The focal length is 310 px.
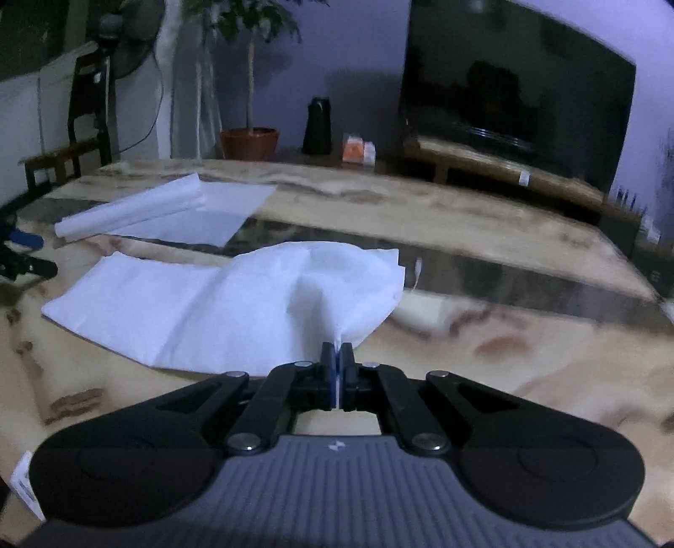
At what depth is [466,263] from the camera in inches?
12.34

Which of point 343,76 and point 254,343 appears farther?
point 343,76

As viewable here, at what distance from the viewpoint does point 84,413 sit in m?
0.12

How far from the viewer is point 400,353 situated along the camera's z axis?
201mm

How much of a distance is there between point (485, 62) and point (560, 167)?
0.55m

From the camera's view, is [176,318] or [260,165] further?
[260,165]

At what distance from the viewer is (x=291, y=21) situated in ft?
3.71

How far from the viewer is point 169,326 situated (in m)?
0.19

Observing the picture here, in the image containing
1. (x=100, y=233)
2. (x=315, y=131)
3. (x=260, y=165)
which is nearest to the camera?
(x=100, y=233)

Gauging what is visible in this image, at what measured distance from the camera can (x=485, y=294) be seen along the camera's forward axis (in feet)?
0.89

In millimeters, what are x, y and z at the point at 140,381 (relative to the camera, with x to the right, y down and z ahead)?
(-115, 62, 151)

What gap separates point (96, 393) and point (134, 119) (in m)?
1.44

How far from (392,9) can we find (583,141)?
1032 millimetres

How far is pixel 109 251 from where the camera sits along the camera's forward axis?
0.24 m

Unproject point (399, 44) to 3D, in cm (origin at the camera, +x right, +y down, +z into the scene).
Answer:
(28.4, -105.3, 113.8)

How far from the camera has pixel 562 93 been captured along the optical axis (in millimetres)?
866

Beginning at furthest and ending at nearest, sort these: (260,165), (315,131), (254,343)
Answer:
(315,131) → (260,165) → (254,343)

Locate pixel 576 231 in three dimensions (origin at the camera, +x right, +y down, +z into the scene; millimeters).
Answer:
(485, -88, 499)

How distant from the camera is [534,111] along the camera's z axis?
3.104 ft

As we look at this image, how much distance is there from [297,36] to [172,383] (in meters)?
1.60

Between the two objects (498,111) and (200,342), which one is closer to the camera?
(200,342)

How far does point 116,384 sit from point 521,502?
0.643ft

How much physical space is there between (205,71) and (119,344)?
1.33m
